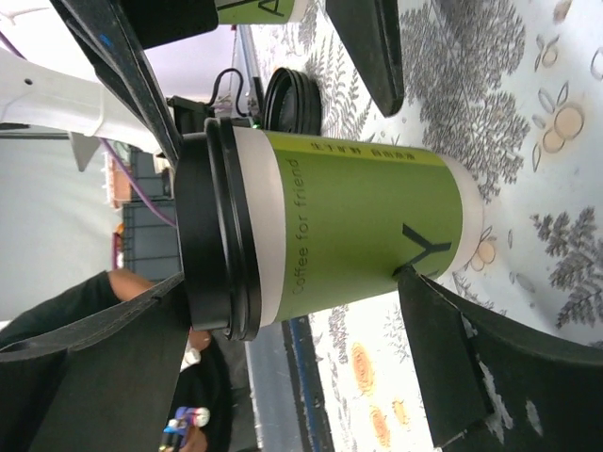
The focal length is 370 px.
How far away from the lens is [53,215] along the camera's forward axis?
104.24 inches

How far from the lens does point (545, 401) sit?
0.200 feet

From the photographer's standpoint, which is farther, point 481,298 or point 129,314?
point 481,298

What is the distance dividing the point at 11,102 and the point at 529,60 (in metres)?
0.440

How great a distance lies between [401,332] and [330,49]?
0.228 meters

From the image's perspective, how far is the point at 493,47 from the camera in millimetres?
150

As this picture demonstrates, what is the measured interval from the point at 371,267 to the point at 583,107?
87 mm

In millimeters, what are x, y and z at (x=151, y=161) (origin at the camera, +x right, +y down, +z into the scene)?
(-1073, -489, 2626)

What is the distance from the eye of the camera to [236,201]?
11.6cm

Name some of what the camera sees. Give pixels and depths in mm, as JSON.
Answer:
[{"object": "cup", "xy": [358, 227], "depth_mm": 132}, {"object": "lid", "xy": [203, 236], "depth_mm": 115}]

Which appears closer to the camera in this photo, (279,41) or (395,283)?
(395,283)

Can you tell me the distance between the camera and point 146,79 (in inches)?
4.83

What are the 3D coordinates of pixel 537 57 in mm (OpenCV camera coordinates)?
(85, -62, 132)

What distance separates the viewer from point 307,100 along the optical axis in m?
0.319

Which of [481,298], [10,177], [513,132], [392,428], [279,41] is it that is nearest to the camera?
[513,132]

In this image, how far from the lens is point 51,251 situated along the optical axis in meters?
2.543

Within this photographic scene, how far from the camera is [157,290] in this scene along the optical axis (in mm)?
118

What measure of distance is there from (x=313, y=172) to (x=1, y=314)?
2.968 meters
